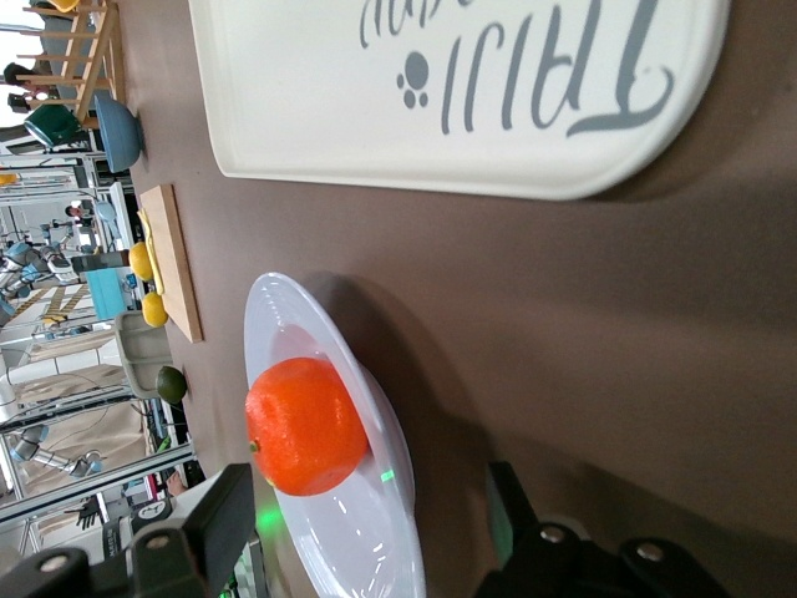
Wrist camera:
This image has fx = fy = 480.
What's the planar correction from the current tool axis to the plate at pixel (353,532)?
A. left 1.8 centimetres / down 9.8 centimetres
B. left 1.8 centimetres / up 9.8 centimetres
A.
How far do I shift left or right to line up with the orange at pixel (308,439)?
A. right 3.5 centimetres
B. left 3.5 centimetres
B.
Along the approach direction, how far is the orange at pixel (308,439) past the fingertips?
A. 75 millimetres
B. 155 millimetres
A.
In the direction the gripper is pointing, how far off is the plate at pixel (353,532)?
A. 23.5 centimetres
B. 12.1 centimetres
B.
